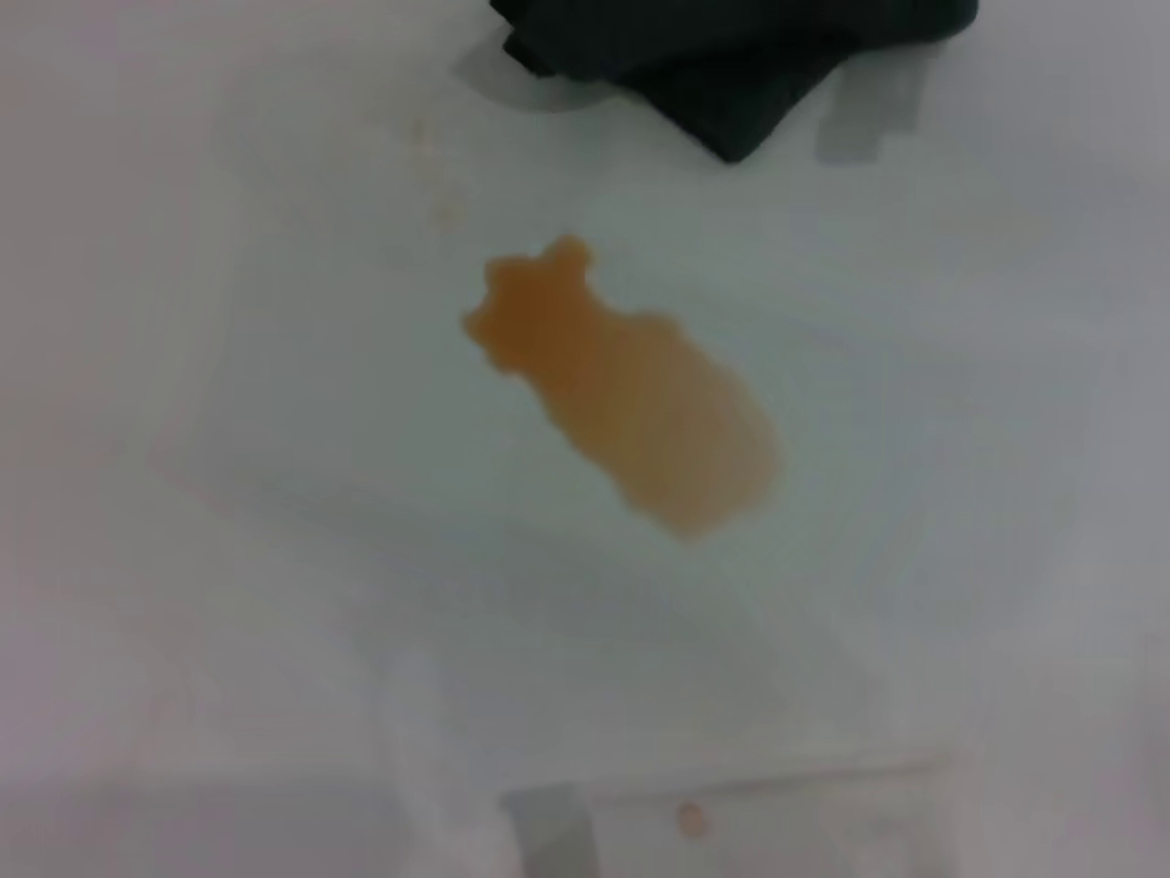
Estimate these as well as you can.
the faint orange trace near 644,403 z distance from camera = 0.29 metres
the cloth depth estimate = 0.33 metres
the faint orange trace near 644,403 estimated length = 0.09 metres
